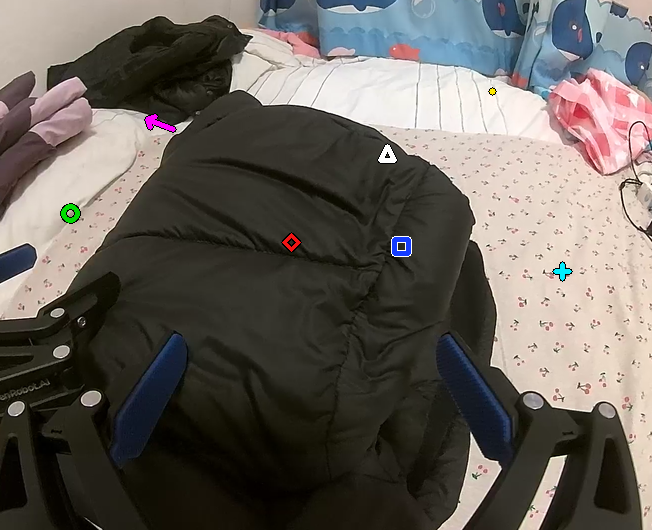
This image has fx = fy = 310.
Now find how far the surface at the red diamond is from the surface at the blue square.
It comes to 0.058 m.
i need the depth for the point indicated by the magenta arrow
0.568 m, roughly.
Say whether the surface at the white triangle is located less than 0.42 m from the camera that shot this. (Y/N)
Y.
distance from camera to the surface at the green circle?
The camera is 0.369 m from the surface at the green circle.
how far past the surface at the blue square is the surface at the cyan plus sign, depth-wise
The surface at the cyan plus sign is farther by 0.159 m.
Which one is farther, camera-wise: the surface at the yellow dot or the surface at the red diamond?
the surface at the yellow dot
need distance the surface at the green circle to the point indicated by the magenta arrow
approx 0.325 m
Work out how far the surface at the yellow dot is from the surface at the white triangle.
That's roughly 0.720 m.
